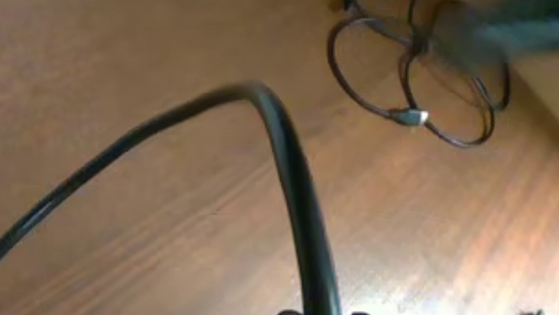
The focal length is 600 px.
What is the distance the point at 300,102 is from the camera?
26.08 inches

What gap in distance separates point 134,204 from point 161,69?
5.74 inches

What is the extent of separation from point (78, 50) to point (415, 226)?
1.278ft

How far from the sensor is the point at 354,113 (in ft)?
2.284

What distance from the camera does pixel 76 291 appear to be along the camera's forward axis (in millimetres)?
467

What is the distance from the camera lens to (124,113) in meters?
0.553

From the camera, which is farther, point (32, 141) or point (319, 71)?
point (319, 71)

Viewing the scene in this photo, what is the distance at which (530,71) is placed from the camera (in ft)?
2.979

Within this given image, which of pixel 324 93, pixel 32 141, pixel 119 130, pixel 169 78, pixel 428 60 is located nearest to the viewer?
pixel 32 141

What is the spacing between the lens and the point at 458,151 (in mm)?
759

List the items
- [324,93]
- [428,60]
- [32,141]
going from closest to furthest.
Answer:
1. [32,141]
2. [324,93]
3. [428,60]

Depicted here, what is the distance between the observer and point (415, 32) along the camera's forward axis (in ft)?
2.723

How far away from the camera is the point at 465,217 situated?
2.330ft

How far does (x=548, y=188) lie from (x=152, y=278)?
1.919 feet

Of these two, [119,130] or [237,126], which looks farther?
[237,126]

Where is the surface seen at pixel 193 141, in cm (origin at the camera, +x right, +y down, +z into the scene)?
(-7.9, -1.5, 57.4)

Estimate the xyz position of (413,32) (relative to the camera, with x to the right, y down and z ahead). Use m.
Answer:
(0.190, -0.176, 0.827)

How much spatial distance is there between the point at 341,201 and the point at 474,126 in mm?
278

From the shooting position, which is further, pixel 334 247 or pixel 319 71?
pixel 319 71

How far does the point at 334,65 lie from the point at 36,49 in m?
0.329

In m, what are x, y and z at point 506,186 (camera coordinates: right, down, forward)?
(0.302, 0.038, 0.777)

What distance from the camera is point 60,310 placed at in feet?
1.494

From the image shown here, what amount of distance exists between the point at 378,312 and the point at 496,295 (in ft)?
0.580
